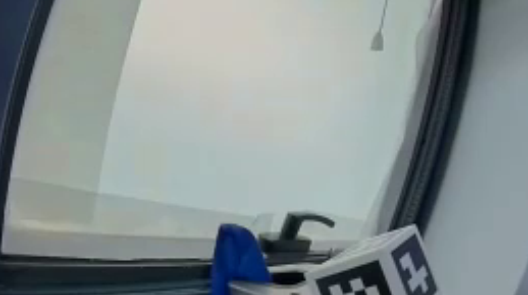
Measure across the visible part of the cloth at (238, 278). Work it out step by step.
True size ≈ 6.2 cm
Edge pixels: (210, 277), (267, 280)
Apparent size = √((267 - 210)² + (280 - 277)²) = 57 px
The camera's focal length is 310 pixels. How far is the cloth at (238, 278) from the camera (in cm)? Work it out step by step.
Distance from the camera = focal length · true size / apparent size = 310 · 6.2 / 57 = 33.7 cm
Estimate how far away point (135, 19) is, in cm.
27.6
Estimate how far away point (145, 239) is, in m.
0.347
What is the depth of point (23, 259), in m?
0.225
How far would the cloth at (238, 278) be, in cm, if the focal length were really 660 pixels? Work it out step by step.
Distance from the camera = focal length · true size / apparent size = 660 · 6.2 / 57 = 71.8 cm
